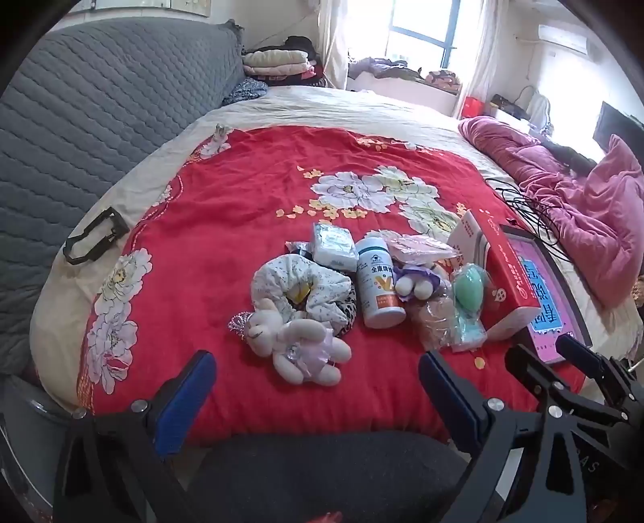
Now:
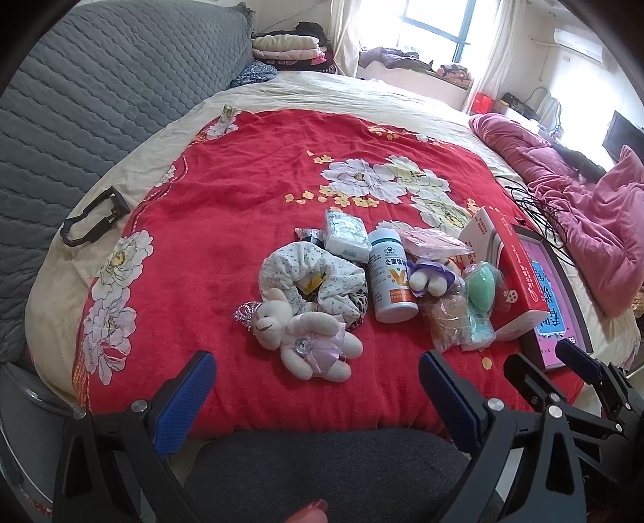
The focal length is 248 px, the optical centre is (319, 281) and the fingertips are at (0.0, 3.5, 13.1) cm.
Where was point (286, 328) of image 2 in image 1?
[277, 335]
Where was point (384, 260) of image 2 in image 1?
[371, 268]
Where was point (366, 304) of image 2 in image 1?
[354, 311]
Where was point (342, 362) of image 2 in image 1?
[331, 366]
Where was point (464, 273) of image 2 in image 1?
[452, 276]
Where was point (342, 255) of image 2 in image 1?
[330, 265]
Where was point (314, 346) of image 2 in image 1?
[304, 352]
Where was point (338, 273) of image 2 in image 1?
[325, 282]
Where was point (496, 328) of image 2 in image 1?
[486, 327]
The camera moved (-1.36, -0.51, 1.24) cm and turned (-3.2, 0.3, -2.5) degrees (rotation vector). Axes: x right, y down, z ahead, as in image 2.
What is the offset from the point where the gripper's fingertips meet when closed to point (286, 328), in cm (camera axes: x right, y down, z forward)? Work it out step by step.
Same point in image 1: (277, 335)
Lens distortion: too large to triangulate
Depth by eye ≈ 21.5 cm
Right of the camera = (x - centre x) × depth / focal length = (286 - 319) × 21.5 / 248 = -2.9 cm
Down from the camera = (y - centre y) × depth / focal length = (328 - 281) × 21.5 / 248 = 4.1 cm
Offset = (right, down, depth) - fingertips = (-2.9, 4.1, 21.5) - (0.0, 3.5, 13.1) = (-2.9, 0.6, 8.4) cm
Would closing now pinch that exact spot? no
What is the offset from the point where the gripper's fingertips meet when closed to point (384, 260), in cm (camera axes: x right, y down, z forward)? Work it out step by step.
Same point in image 1: (371, 268)
Lens distortion: too large to triangulate
Depth by eye ≈ 27.3 cm
Right of the camera ≈ 7.4 cm
Down from the camera ≈ -2.3 cm
Offset = (right, down, depth) - fingertips = (7.4, -2.3, 27.3) - (0.0, 3.5, 13.1) = (7.4, -5.8, 14.2) cm
Would closing now pinch that exact spot? no
